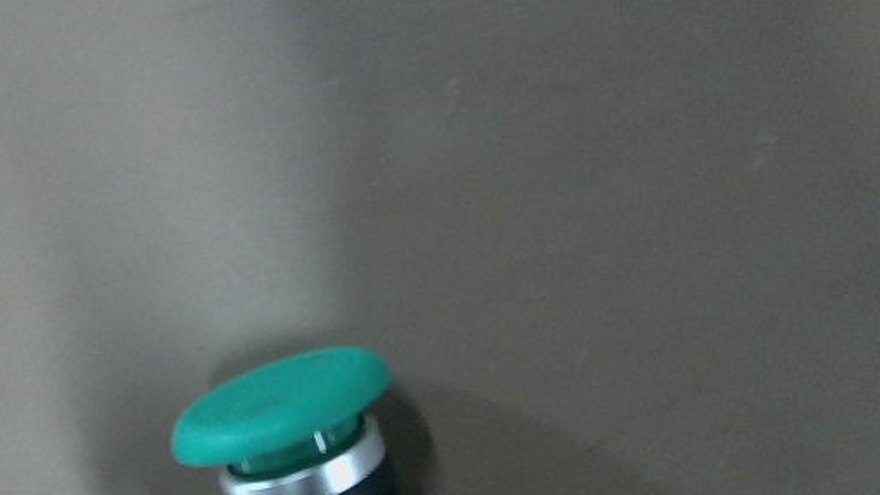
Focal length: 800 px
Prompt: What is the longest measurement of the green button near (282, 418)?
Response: 3.7 centimeters.

